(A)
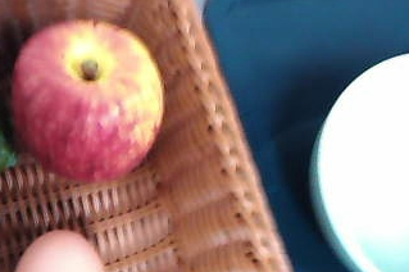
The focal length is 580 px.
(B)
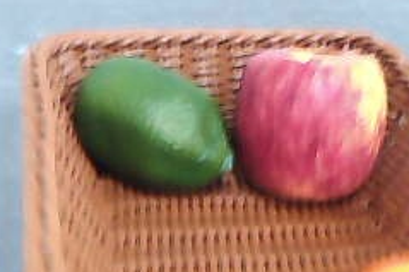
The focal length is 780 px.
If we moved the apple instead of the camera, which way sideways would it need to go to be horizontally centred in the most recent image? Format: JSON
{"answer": "left"}
